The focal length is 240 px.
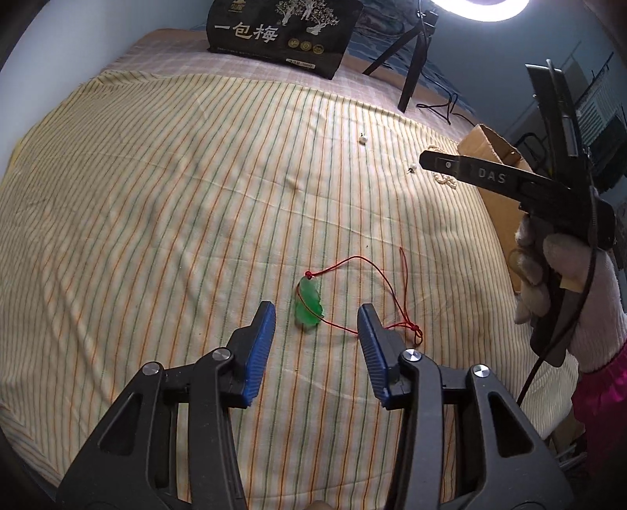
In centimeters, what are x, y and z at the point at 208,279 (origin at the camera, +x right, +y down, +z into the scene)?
(-6.5, 1.9, 13.8)

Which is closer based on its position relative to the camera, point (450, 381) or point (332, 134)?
point (450, 381)

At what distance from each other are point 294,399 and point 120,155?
0.771ft

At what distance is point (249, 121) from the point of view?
0.690 feet

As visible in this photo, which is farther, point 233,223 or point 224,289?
point 233,223

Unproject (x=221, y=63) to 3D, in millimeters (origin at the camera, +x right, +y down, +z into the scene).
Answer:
(-137, -273, 262)

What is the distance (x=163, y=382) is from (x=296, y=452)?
0.099 meters

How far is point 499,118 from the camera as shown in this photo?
4.580ft

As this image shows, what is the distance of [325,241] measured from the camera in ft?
0.568

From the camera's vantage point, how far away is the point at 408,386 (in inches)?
2.47

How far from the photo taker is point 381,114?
0.953ft

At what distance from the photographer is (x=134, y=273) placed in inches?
4.82

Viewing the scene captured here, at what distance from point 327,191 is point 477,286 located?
176 mm

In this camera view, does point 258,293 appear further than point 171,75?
No

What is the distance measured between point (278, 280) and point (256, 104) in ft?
0.647

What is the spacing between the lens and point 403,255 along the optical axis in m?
0.188

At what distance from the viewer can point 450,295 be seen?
185 mm
